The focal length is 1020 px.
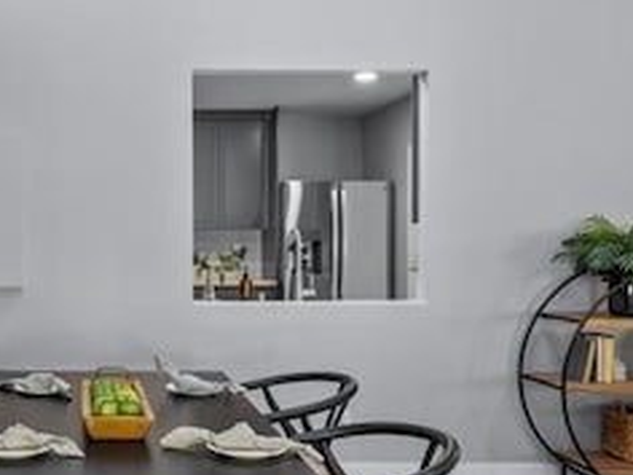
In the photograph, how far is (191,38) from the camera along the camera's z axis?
472 cm

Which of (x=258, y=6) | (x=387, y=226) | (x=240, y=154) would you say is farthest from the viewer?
(x=240, y=154)

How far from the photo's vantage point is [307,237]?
6663 millimetres

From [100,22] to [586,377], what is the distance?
8.81 feet

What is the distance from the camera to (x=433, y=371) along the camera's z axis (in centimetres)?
497

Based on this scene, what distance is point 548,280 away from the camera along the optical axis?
200 inches

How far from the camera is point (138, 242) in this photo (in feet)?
15.3

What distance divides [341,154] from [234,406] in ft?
16.3

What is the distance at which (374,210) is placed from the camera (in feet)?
20.6

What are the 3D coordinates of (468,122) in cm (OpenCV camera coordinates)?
(68, -53, 500)

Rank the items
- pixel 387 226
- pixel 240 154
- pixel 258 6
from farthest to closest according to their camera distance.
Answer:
pixel 240 154
pixel 387 226
pixel 258 6

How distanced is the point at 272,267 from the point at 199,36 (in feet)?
9.46

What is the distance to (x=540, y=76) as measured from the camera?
508 centimetres

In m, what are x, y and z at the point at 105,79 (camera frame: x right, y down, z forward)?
(-0.97, -0.74, 4.65)

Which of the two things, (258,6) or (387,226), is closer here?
(258,6)

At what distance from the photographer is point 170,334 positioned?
4.71m

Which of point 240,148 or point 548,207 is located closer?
point 548,207

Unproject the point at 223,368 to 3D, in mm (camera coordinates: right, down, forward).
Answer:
(-433, 614, 4748)

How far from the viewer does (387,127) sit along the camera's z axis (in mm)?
7407

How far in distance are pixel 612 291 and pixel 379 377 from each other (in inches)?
42.1

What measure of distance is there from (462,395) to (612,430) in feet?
2.16

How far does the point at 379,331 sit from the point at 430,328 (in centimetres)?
24
